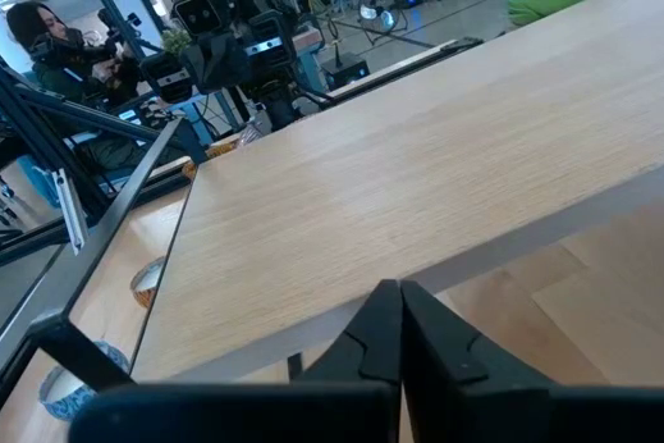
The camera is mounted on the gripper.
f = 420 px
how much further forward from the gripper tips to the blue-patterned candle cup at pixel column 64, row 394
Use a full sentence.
For the fingertips to be even with the blue-patterned candle cup at pixel column 64, row 394, the arm must advance 15.9 centimetres.
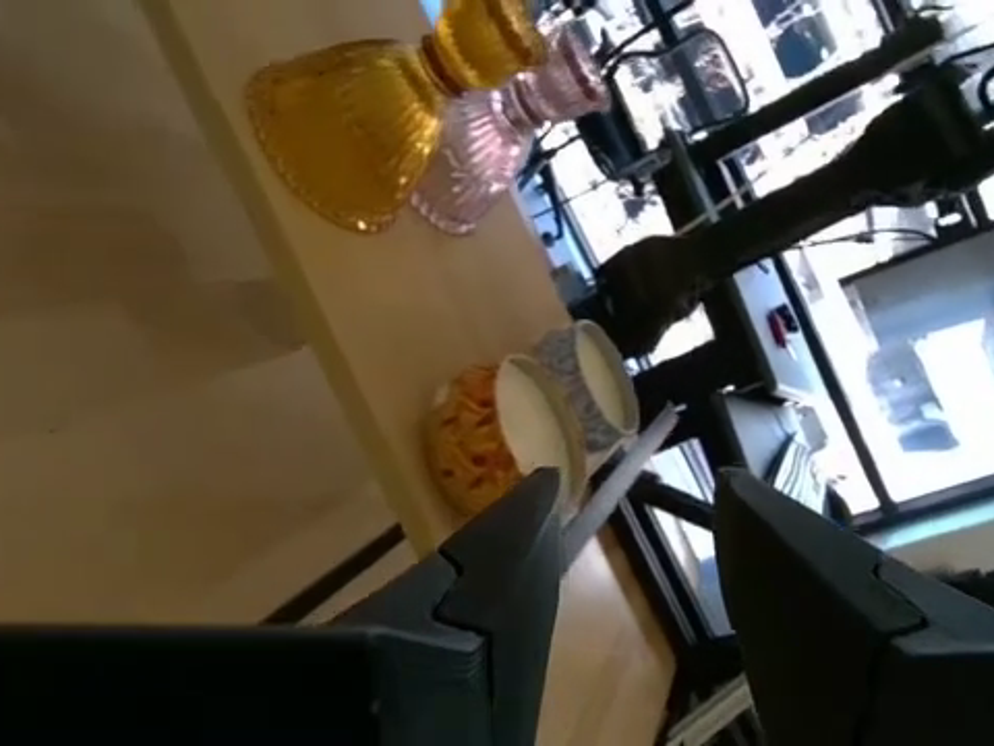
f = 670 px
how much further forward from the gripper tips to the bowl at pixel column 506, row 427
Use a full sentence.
For the fingertips to be even with the bowl at pixel column 506, row 427, the arm must advance 10.8 centimetres.
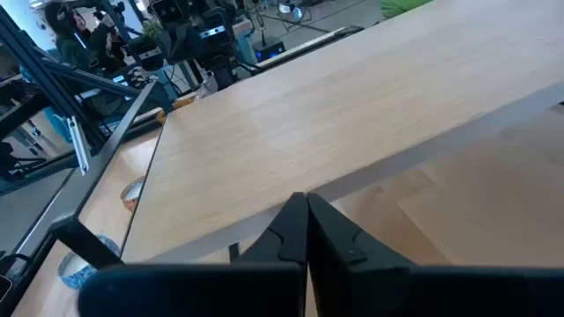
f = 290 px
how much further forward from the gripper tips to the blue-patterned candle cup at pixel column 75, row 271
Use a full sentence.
For the fingertips to be even with the blue-patterned candle cup at pixel column 75, row 271, the arm must advance 16.0 centimetres.
